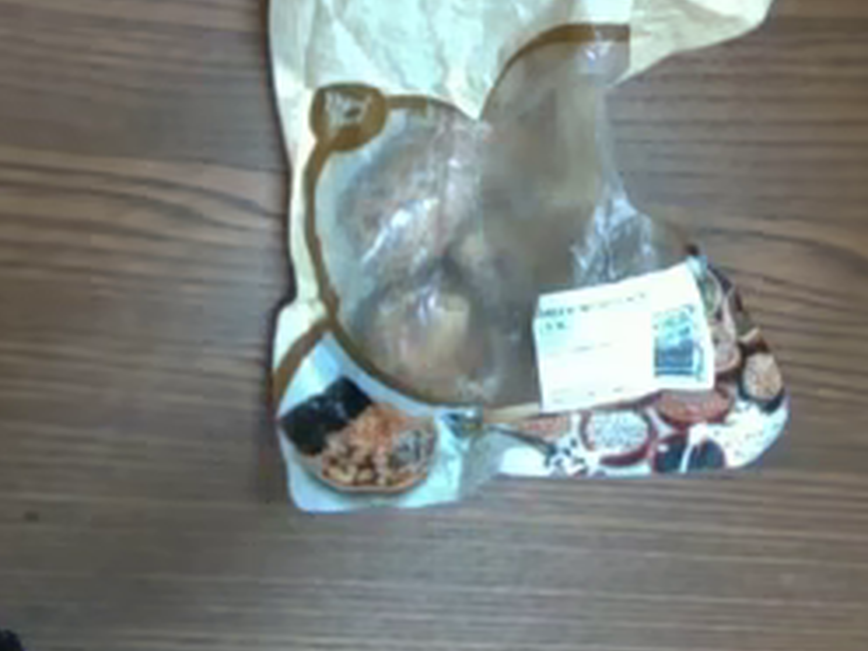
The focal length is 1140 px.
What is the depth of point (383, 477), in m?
0.322
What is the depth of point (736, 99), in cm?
37.4
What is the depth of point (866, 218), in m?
0.386
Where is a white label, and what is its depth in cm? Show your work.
Location: (621, 334)
Edges: (538, 351), (704, 325)
Apparent size = √((704 - 538)² + (351 - 325)²) = 168 px
True size ≈ 4.6 cm
Distance = focal length × true size / apparent size = 1140 × 4.6 / 168 = 31.2 cm
